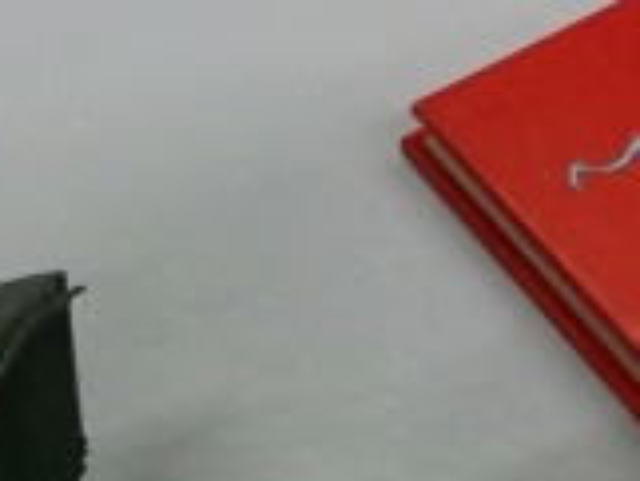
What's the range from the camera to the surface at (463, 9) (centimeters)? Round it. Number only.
16
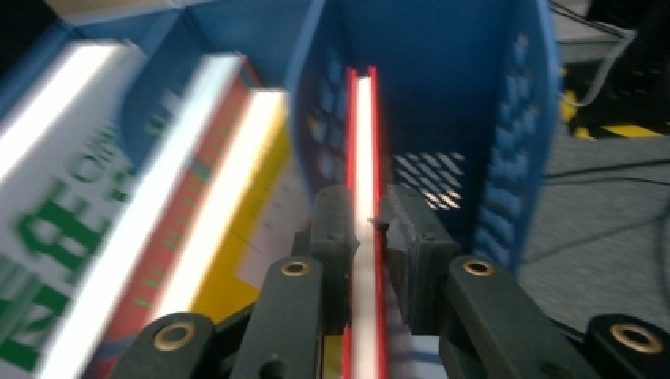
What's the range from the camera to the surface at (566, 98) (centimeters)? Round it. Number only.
114
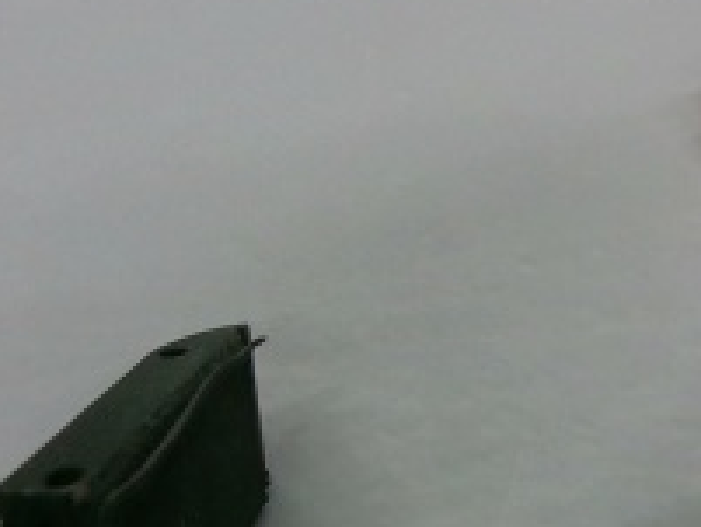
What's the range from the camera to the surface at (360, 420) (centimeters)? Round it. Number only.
11
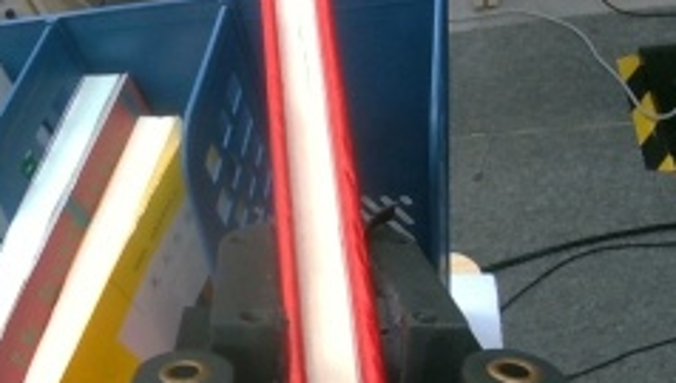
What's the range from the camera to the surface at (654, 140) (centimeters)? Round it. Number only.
130
